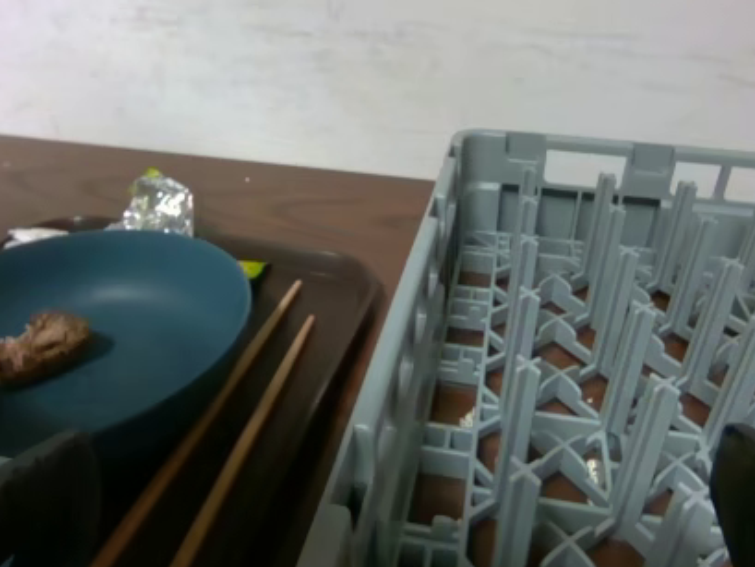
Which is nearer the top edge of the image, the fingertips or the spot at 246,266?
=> the spot at 246,266
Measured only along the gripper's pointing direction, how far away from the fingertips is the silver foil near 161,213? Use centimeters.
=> 37.3 cm
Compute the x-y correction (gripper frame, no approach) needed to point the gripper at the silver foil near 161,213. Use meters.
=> 0.198 m to the left; 0.092 m down
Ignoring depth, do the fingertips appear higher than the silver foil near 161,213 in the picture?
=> no
